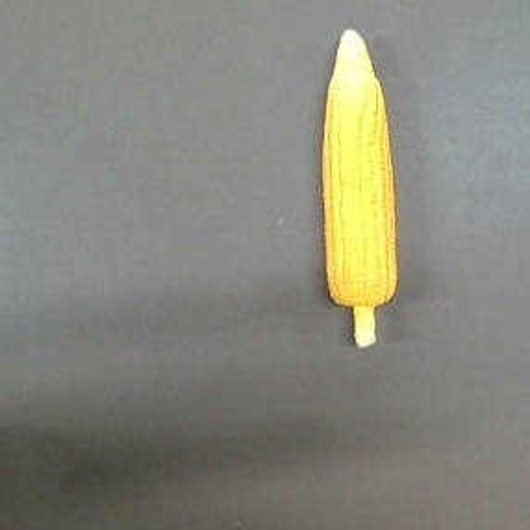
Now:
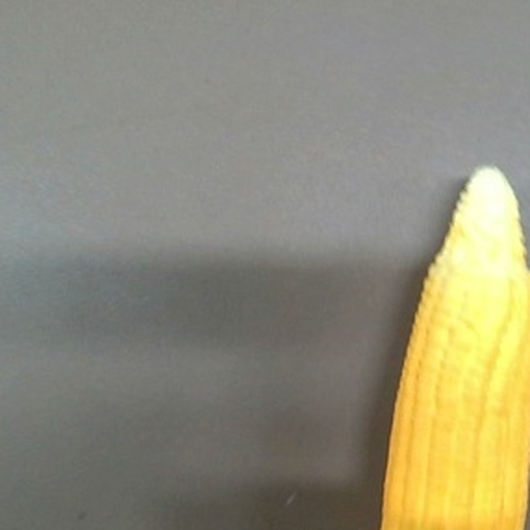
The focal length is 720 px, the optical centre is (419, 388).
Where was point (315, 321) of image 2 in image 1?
[279, 125]
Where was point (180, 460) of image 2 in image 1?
[221, 209]
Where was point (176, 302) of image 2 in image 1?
[208, 125]
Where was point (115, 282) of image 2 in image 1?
[176, 118]
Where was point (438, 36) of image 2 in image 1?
out of view
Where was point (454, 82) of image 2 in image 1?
out of view
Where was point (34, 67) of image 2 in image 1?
[120, 11]
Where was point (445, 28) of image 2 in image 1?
out of view
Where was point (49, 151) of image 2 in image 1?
[133, 53]
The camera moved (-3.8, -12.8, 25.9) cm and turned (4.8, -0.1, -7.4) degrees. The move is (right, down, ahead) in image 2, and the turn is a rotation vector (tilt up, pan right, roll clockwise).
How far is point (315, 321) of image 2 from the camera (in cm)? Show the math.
In image 1: (279, 125)
Lens distortion: small
Without the rotation = (279, 125) rotated by (-4.8, 0.1, 7.4) degrees = (314, 176)
Disparity in y = 176 - 321 = -145 px
Pixels from centre = 176 - 388 = -212 px
Depth = (focal length × move down - pixels from centre × move ahead) / disparity = (720 × (-12.8) - (-212) × 25.9) / (-145) = (-9216 - (-5490.8)) / (-145) = -3725.2 / (-145) = 25.7 cm
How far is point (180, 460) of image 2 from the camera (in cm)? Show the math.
In image 1: (221, 209)
Lens distortion: small
Without the rotation = (221, 209) rotated by (-4.8, 0.1, 7.4) degrees = (246, 248)
Disparity in y = 248 - 460 = -212 px
Pixels from centre = 248 - 388 = -140 px
Depth = (focal length × move down - pixels from centre × move ahead) / disparity = (720 × (-12.8) - (-140) × 25.9) / (-212) = (-9216 - (-3626)) / (-212) = -5590 / (-212) = 26.4 cm
